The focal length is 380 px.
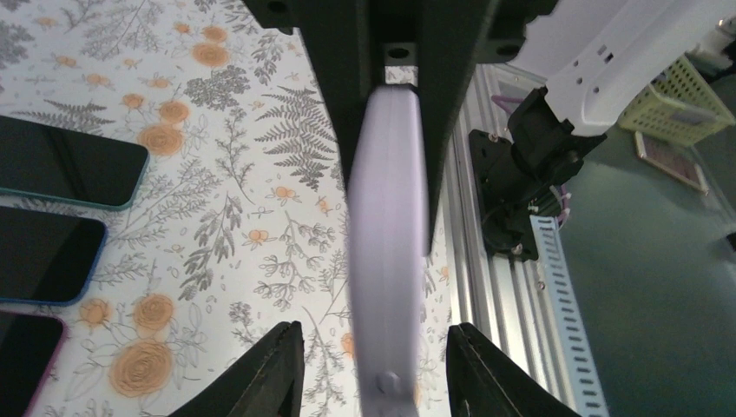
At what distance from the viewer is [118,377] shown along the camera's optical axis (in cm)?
26.3

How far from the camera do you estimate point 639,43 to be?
0.981ft

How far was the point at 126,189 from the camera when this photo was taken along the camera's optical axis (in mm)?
328

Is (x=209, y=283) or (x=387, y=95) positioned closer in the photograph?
(x=387, y=95)

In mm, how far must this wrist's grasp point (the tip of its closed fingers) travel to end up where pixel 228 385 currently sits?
42

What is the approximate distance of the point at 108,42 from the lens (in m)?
0.414

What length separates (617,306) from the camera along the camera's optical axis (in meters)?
0.470

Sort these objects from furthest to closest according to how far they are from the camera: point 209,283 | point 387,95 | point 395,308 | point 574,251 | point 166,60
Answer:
point 574,251 > point 166,60 > point 209,283 > point 387,95 > point 395,308

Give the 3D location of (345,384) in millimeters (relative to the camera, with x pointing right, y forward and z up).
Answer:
(-20, 314, -148)

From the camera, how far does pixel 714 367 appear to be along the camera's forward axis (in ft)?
1.546

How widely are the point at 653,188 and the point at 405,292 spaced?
76.0 cm

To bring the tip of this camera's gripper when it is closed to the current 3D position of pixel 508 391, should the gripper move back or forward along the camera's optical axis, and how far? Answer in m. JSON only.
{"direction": "back", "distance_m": 0.036}

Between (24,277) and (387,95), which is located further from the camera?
(24,277)

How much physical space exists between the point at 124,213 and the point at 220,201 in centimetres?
8.0

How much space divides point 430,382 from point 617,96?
1.000 feet

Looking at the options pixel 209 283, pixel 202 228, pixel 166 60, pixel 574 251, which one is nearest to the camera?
pixel 209 283

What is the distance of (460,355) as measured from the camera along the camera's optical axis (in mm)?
72

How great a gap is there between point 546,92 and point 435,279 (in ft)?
0.734

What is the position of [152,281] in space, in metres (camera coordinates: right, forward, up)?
(-0.177, 0.303, -0.060)

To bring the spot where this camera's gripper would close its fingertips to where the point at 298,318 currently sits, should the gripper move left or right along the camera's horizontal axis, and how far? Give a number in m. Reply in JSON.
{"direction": "left", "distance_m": 0.064}

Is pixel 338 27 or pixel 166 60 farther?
pixel 166 60

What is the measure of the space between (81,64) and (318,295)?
13.55 inches

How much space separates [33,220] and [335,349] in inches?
10.25

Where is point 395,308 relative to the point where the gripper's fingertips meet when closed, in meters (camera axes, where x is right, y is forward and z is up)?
(0.003, -0.030, 0.017)

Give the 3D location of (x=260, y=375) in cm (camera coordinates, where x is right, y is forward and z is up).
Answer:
(-1.9, 6.5, -2.9)

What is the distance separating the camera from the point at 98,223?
11.97 inches

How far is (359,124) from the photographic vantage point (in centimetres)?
9.8
